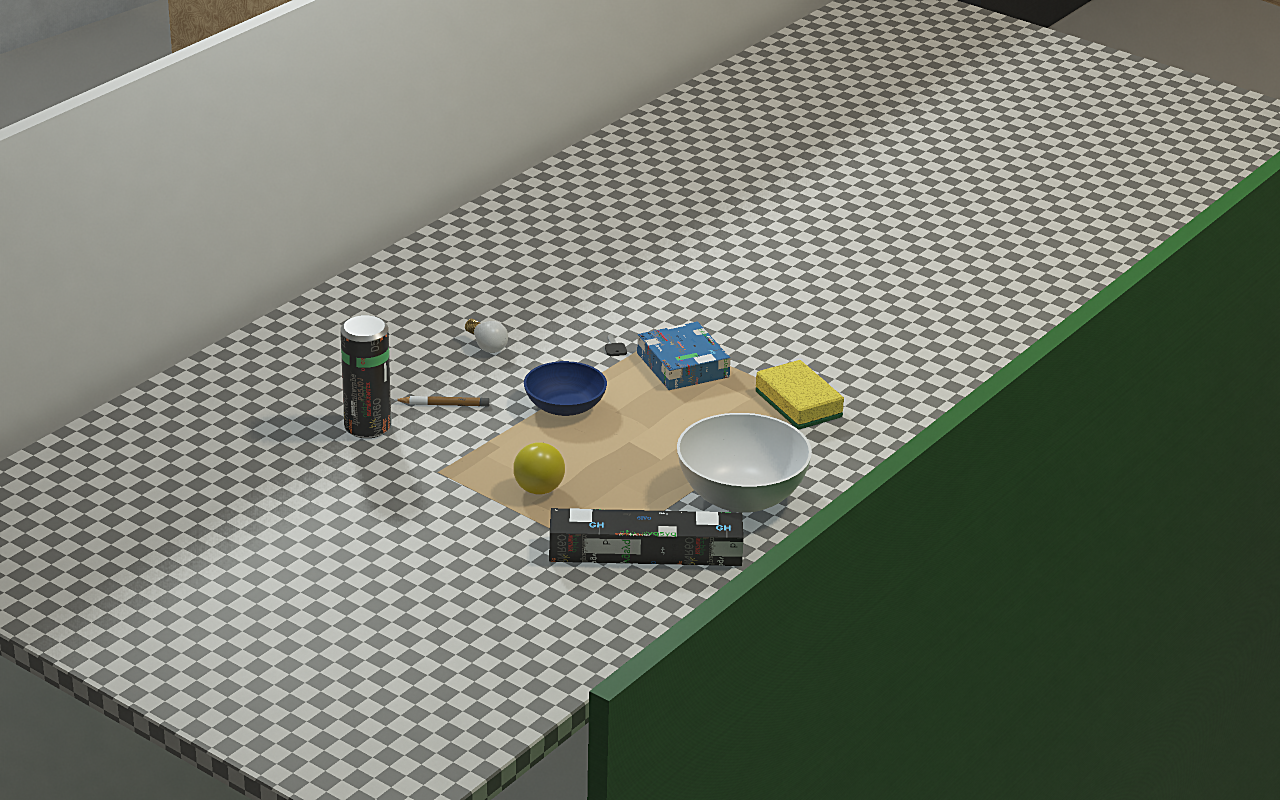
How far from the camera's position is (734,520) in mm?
2813

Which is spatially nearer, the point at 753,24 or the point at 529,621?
the point at 529,621

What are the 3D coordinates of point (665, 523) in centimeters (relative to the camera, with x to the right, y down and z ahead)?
(2.7, 13.0, 280.5)

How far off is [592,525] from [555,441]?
0.736 ft

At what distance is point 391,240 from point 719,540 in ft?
2.708

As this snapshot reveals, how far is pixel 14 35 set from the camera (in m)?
6.004

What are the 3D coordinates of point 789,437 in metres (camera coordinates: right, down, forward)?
(0.164, 0.041, 2.931)

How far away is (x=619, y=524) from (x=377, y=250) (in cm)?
74.9

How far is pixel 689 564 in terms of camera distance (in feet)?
9.202

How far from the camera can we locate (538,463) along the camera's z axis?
2.874 meters

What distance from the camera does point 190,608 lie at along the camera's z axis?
8.922 feet

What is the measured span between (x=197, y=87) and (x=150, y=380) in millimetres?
345

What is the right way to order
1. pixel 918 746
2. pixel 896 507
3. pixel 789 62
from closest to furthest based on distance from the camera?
pixel 896 507 < pixel 918 746 < pixel 789 62

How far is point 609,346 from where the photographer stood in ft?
10.414

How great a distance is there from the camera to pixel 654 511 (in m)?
2.823

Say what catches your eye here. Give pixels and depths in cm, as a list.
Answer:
- bowl (565, 387): 308.7 cm
- box (683, 355): 311.2 cm

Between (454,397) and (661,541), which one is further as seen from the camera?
(454,397)

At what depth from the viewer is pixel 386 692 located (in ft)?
8.568
